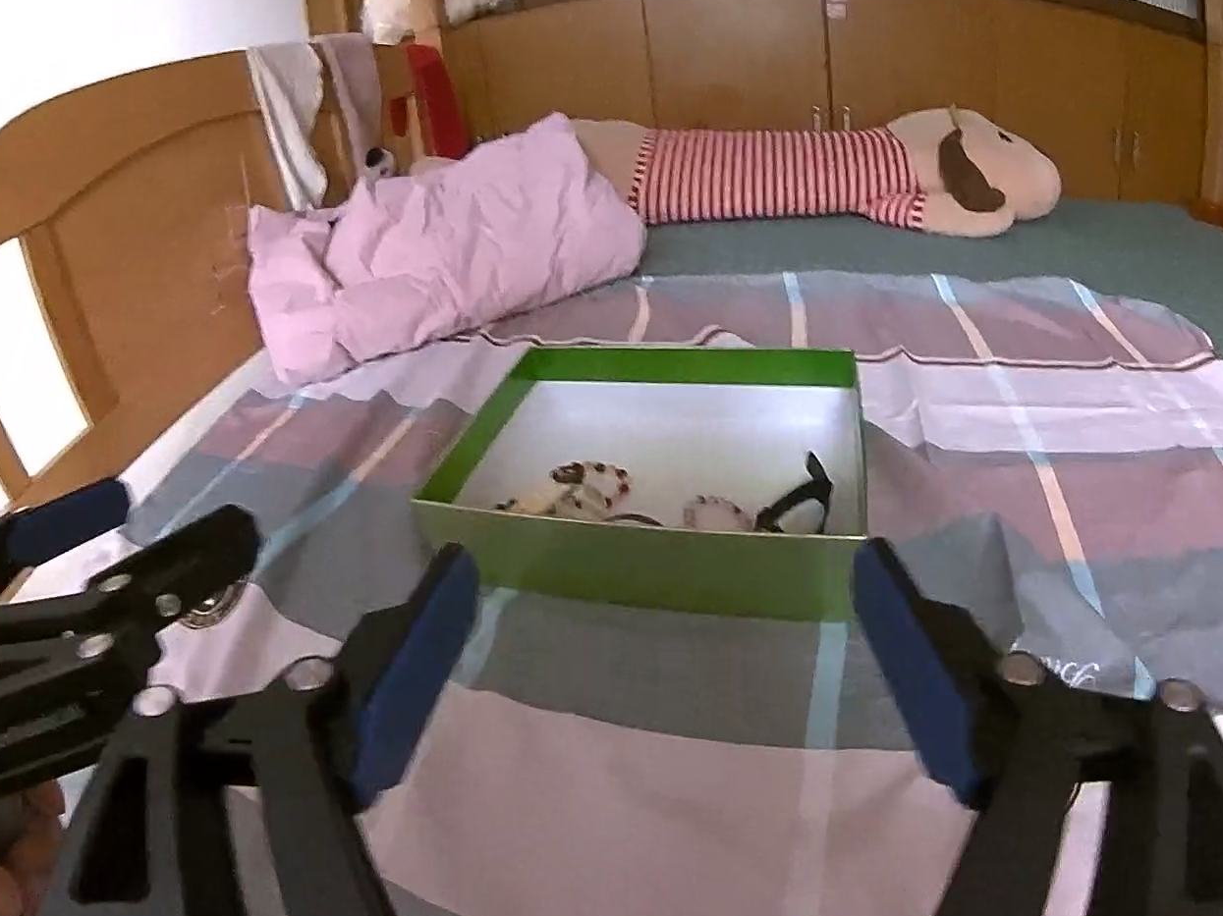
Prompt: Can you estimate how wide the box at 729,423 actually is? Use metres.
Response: about 0.285 metres

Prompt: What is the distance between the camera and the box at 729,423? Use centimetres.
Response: about 48.9 centimetres

